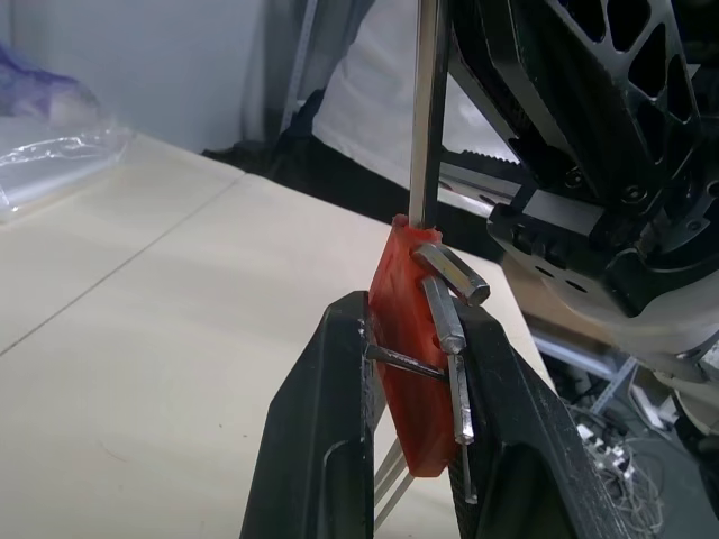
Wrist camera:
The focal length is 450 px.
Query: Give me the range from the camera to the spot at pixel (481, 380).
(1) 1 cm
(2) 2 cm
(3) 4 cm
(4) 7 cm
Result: (4)
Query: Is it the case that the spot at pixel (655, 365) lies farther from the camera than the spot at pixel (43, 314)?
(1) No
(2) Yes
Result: (1)
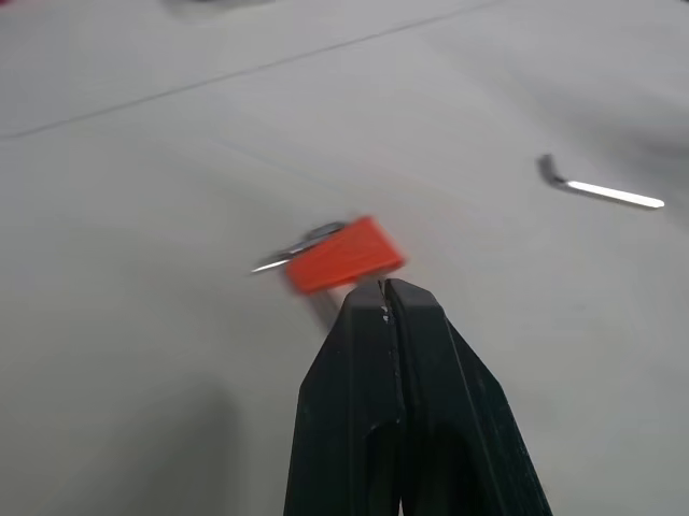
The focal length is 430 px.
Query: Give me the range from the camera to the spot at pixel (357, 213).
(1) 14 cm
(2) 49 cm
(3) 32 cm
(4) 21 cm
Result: (4)
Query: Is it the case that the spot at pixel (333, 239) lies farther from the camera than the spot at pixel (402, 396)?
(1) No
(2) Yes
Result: (2)
